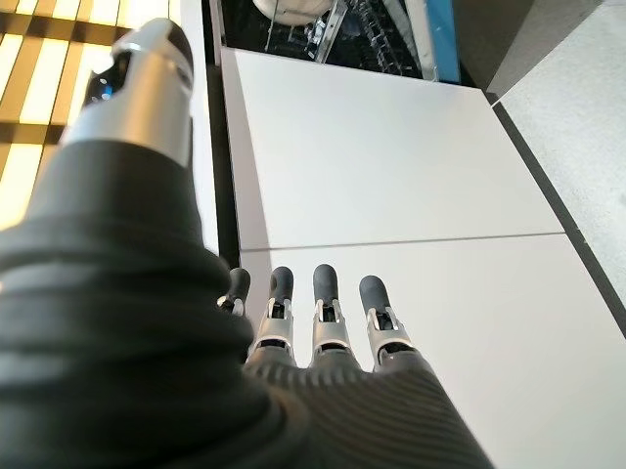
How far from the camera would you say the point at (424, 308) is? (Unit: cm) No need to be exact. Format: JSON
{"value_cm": 44}
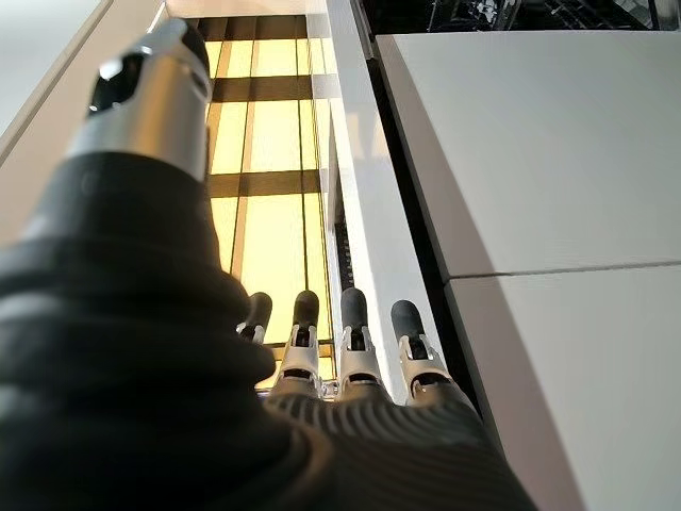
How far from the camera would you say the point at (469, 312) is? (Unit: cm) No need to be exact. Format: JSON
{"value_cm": 28}
